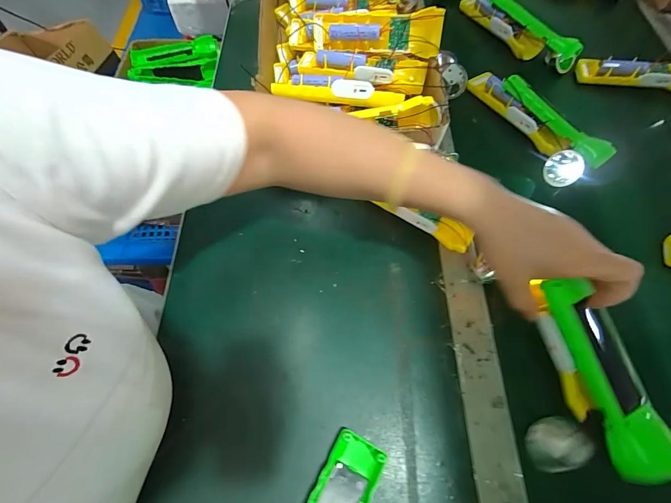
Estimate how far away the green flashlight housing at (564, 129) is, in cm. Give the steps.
Opposite edges: (512, 75), (607, 161)
Actual span ≈ 16.8 cm
Apparent span = √((607 − 512)² + (161 − 75)²) = 128 px
Focal length ≈ 340 px
Distance from the camera = focal length × actual span / apparent span = 340 × 16.8 / 128 = 44.6 cm
